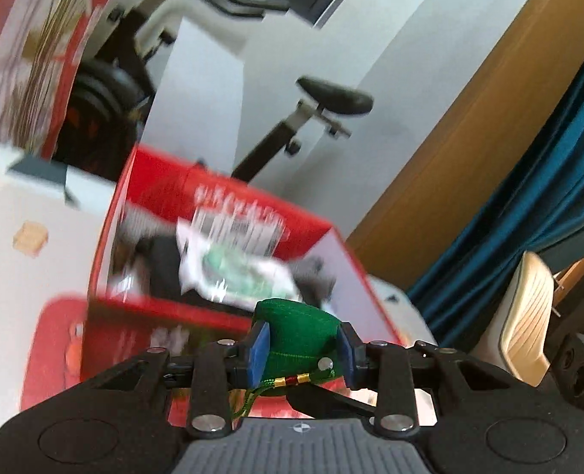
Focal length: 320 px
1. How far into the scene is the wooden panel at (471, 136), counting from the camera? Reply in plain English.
Roughly 73.9 centimetres from the viewpoint.
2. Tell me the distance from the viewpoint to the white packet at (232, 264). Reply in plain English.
34.1 centimetres or so.
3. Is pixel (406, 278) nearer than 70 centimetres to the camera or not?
Nope.
